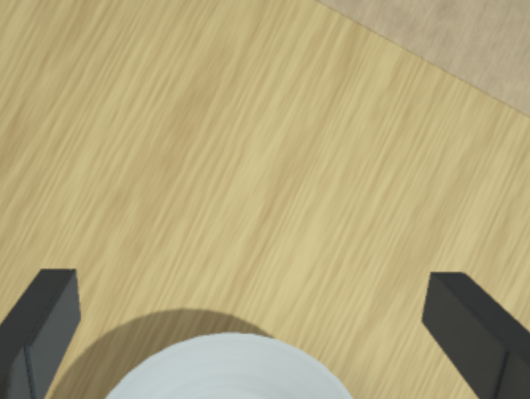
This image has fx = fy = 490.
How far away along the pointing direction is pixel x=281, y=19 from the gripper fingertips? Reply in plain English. Something like 180 millimetres.
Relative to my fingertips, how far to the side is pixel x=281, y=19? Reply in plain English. Approximately 29 millimetres right.
